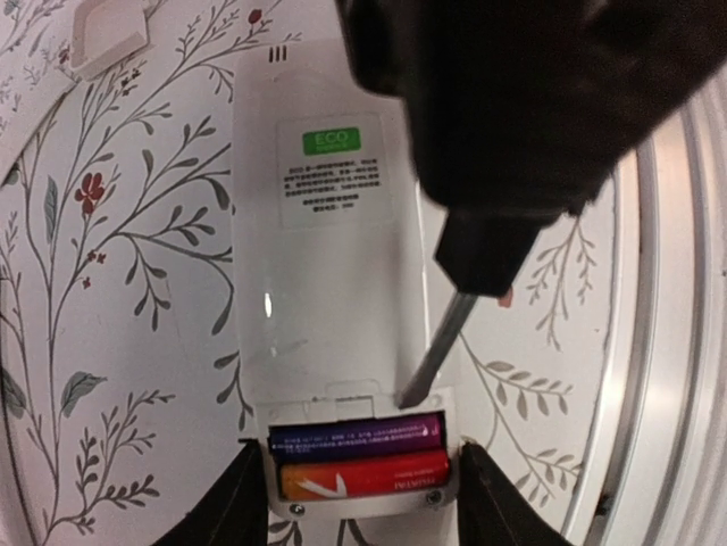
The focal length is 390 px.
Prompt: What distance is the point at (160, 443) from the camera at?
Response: 103mm.

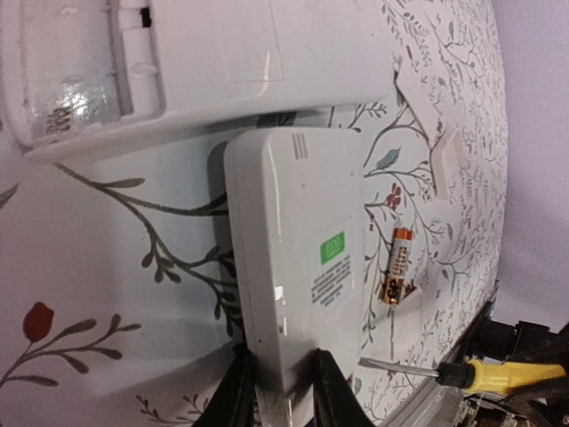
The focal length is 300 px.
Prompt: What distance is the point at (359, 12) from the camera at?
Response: 97mm.

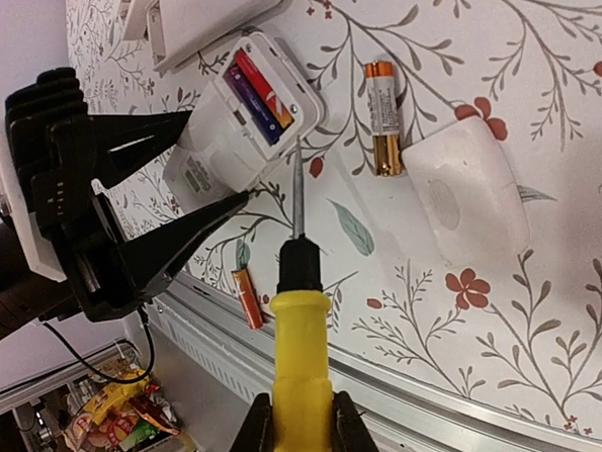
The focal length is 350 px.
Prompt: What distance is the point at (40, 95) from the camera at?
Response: 74mm.

